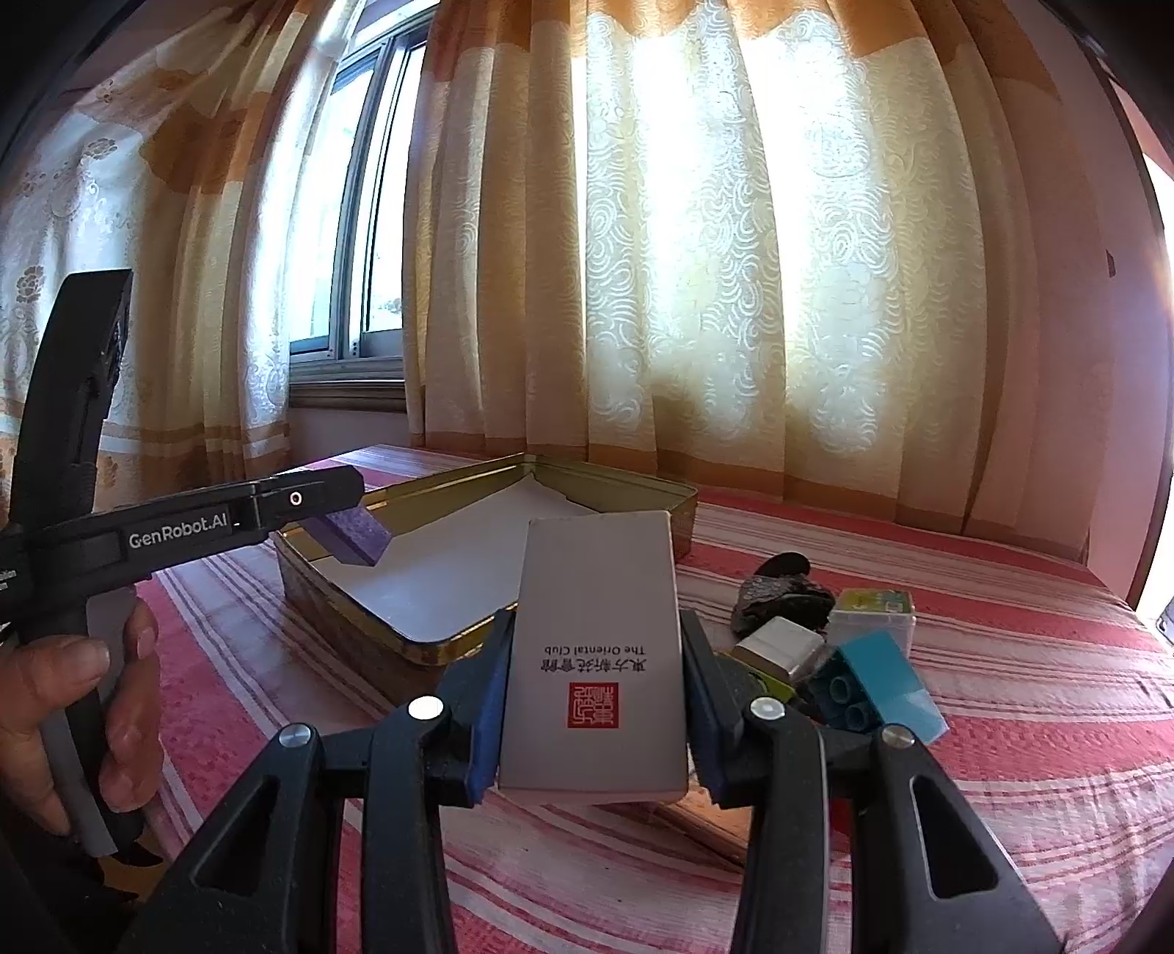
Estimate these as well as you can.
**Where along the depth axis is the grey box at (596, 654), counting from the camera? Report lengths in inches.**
3.9 in

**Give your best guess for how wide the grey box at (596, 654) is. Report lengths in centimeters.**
3.9 cm

